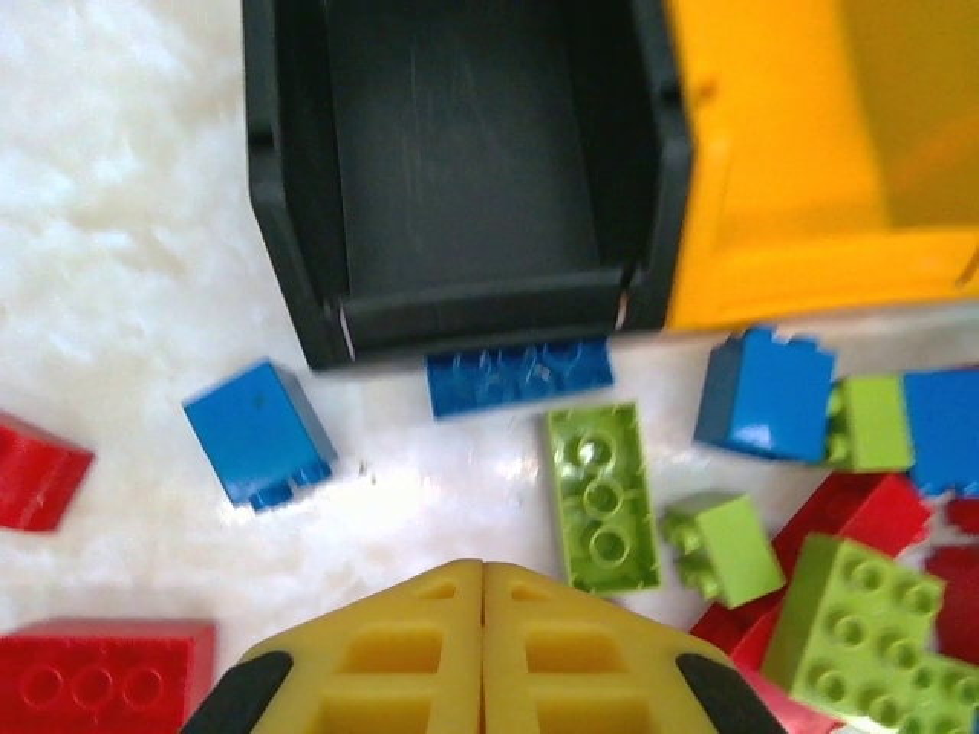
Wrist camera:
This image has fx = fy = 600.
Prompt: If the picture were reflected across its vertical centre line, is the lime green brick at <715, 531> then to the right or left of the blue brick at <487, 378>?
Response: left

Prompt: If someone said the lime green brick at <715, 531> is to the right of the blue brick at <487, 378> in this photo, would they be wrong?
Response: no

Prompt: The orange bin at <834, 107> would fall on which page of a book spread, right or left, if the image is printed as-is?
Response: right

